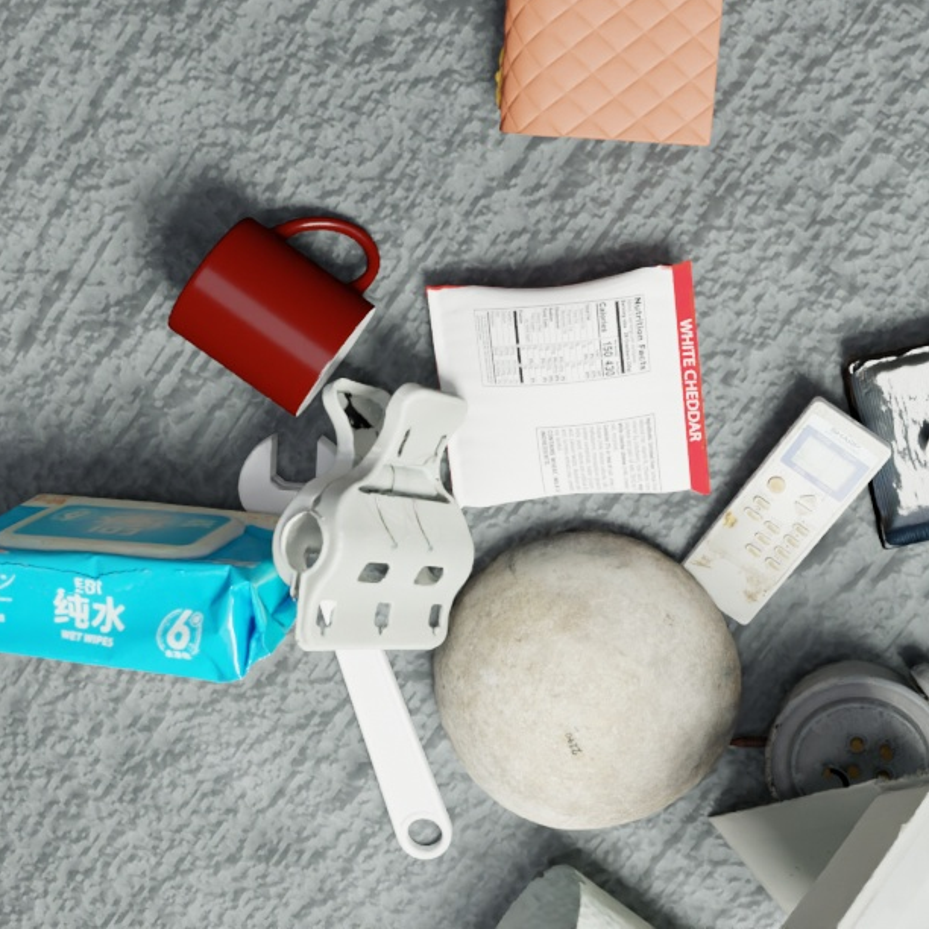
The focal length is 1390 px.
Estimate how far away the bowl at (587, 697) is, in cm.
77.3
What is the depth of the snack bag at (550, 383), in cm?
76.2
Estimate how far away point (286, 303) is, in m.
0.711
